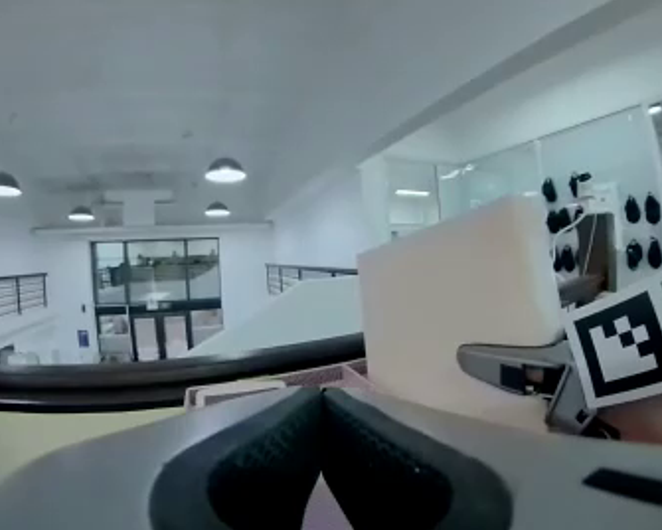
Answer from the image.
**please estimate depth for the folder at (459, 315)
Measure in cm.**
About 28.9 cm from the camera.

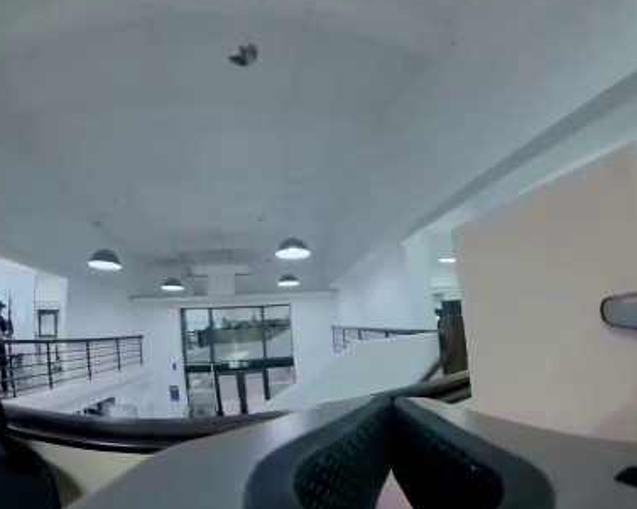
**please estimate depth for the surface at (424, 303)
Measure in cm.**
About 327.2 cm from the camera.

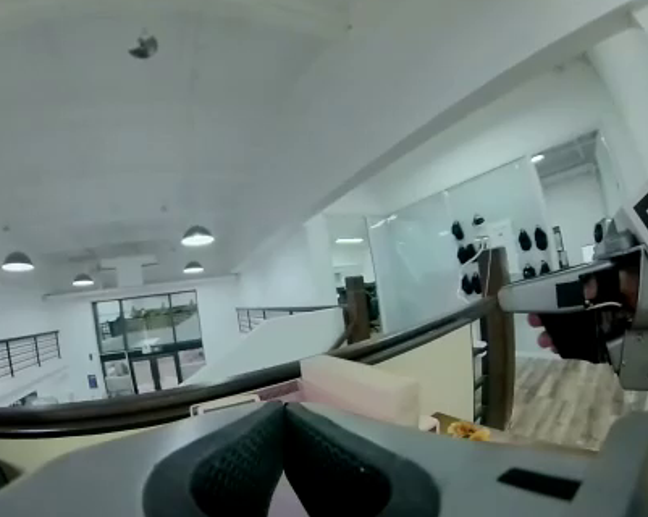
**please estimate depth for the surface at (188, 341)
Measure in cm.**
About 578.4 cm from the camera.

